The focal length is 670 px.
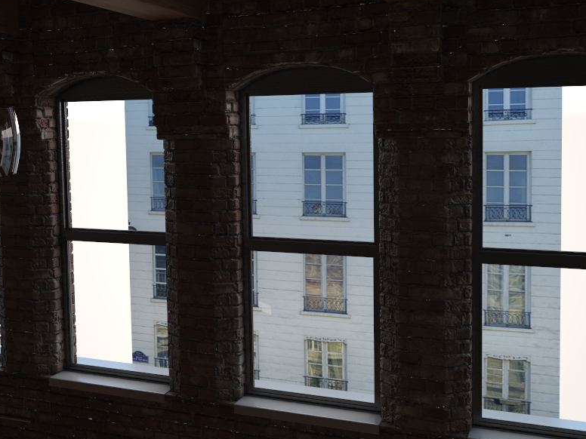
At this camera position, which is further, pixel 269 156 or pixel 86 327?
pixel 86 327

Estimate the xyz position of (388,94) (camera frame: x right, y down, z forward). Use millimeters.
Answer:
(540, -706, 3732)

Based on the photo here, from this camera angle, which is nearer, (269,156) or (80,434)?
(269,156)

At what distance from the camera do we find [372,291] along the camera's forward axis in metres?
4.16

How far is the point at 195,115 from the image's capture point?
419cm

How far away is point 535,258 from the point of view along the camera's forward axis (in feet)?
12.4

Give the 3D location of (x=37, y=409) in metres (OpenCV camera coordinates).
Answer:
(-1.86, 1.37, 5.02)

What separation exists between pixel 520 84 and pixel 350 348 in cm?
189

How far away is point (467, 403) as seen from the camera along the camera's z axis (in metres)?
3.93

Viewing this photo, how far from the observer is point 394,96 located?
3.73m

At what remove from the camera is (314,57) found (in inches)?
152

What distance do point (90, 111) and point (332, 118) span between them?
181 cm

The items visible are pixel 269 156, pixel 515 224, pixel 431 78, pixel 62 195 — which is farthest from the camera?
pixel 62 195

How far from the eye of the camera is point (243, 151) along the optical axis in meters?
4.32

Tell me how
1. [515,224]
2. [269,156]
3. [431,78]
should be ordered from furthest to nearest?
[269,156] > [515,224] > [431,78]

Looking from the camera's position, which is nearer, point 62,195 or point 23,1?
point 23,1

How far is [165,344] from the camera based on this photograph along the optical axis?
15.6ft

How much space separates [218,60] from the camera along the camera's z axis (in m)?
4.08

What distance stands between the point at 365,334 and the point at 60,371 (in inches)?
92.0

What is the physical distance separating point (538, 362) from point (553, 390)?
0.17 metres

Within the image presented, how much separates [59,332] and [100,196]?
1.05 m

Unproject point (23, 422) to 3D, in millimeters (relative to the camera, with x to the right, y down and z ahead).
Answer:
(-1967, 1470, 5043)

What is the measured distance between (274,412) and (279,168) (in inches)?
60.4
